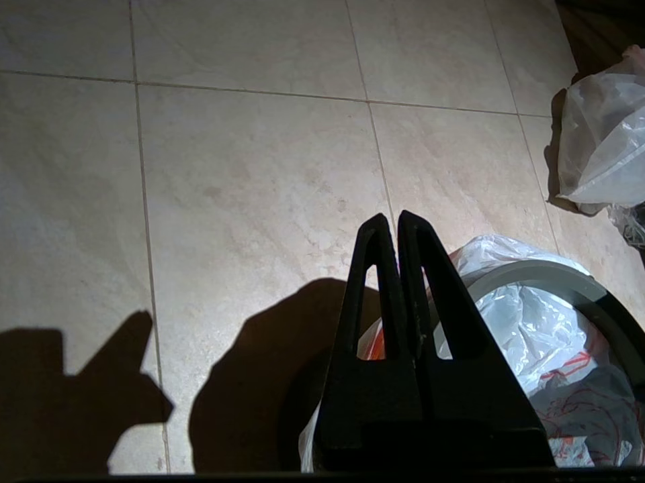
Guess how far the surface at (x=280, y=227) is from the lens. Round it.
approximately 53 centimeters
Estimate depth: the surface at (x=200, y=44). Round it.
approximately 57 centimeters
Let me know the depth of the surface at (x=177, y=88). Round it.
approximately 54 centimeters
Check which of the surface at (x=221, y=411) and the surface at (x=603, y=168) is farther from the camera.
the surface at (x=603, y=168)
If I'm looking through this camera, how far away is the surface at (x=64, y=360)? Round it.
approximately 42 centimeters
